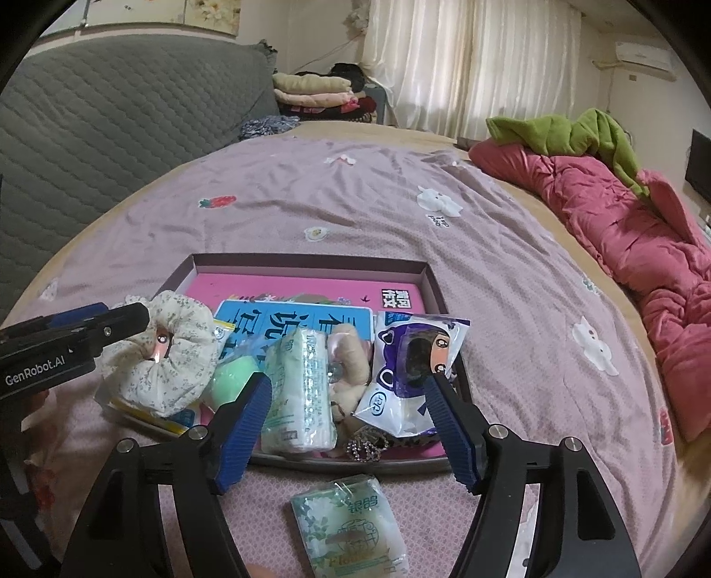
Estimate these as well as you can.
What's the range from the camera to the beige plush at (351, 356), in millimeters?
185 mm
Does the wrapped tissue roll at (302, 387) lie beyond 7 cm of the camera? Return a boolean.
true
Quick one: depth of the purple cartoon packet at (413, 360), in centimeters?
16.8 cm
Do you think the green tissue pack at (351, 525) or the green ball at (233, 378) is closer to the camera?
the green tissue pack
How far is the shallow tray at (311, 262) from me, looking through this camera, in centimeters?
31.6 cm
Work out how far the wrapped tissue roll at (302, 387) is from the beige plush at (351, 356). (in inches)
1.9 in
